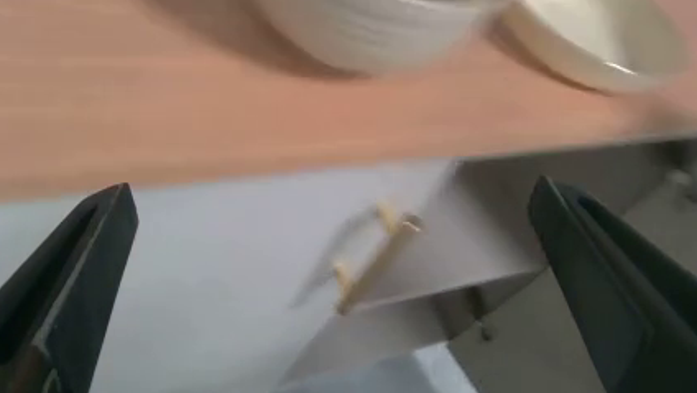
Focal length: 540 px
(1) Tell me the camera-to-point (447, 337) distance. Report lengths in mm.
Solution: 987 millimetres
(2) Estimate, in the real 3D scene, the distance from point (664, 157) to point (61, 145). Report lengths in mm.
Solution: 647 millimetres
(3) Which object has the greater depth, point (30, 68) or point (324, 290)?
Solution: point (324, 290)
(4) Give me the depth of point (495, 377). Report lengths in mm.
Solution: 905 millimetres
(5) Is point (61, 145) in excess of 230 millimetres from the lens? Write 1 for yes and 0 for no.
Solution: 0
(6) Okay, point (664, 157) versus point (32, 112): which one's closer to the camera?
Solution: point (32, 112)
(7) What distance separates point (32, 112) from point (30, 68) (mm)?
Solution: 19 millimetres
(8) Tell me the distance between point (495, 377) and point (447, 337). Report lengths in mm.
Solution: 113 millimetres
